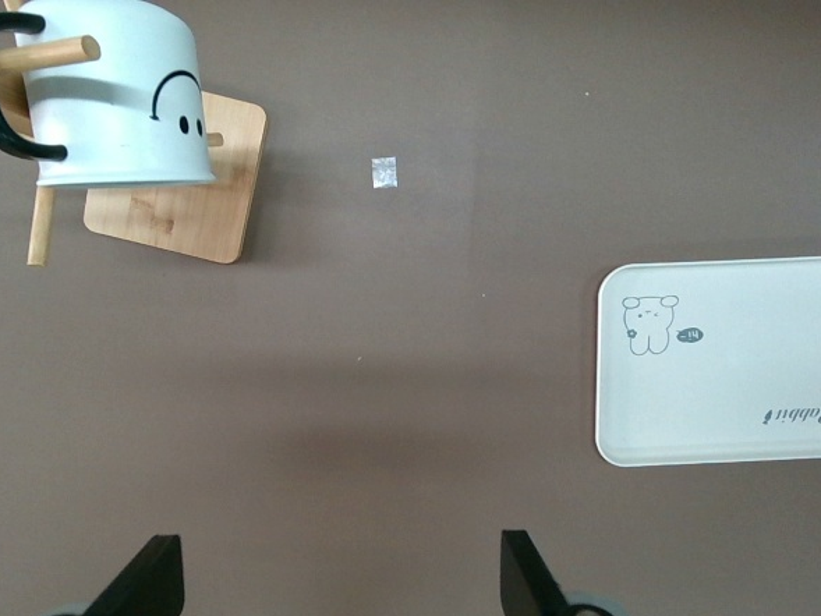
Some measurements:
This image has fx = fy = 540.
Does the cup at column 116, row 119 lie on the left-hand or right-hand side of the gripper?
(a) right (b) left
b
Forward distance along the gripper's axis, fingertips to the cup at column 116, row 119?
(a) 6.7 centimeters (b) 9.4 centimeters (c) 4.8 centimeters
b
